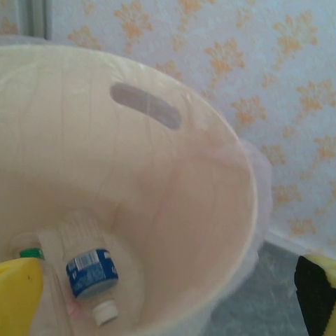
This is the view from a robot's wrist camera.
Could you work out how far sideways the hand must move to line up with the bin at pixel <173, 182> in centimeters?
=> 0.8 cm right
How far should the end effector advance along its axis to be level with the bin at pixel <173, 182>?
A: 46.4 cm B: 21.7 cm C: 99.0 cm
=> B
